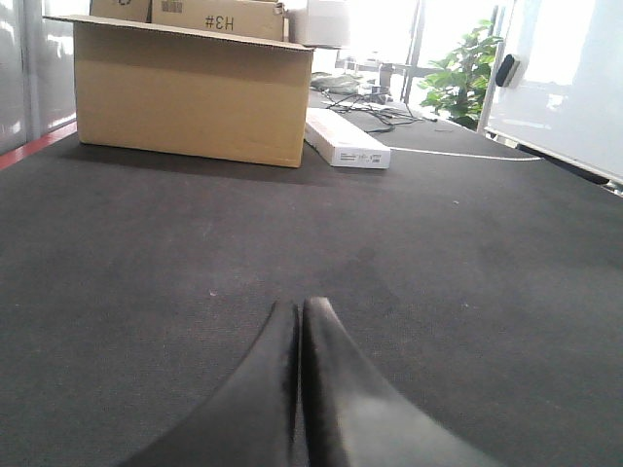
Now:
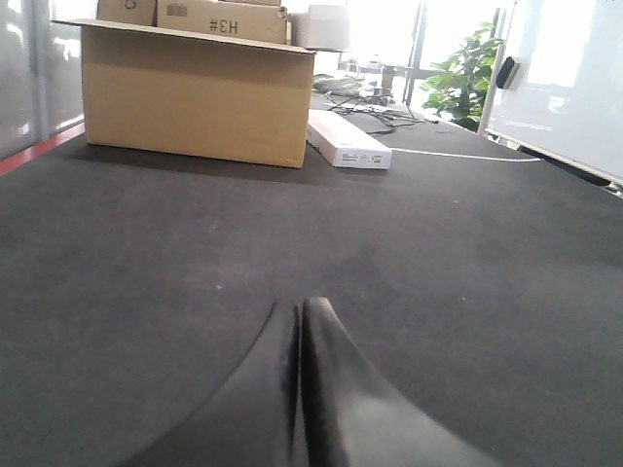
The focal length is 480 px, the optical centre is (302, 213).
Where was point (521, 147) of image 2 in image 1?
[519, 145]
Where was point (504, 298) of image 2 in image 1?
[508, 303]
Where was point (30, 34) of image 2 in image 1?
[22, 31]
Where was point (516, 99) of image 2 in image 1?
[515, 97]
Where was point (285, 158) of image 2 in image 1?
[282, 157]
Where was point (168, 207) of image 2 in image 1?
[162, 209]
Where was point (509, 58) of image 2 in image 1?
[509, 56]
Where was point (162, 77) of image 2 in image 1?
[156, 74]
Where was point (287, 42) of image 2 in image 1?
[284, 39]
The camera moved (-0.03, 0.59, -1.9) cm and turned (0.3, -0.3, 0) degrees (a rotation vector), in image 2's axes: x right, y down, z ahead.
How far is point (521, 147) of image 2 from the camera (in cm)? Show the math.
Match in image 1: (519, 145)
Lens distortion: small
With the camera's turn undone = (519, 145) rotated by (-0.3, 0.3, 0) degrees = (522, 147)
Parallax in x = 522 - 521 = 1 px, too small to triangulate
Estimated depth ≈ 165.8 cm
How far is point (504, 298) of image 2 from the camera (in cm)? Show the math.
Match in image 1: (508, 303)
Lens distortion: small
With the camera's turn undone = (508, 303) rotated by (-0.3, 0.3, 0) degrees = (511, 306)
Parallax in y = 306 - 298 = 8 px, too small to triangulate
Estimated depth ≈ 56.4 cm
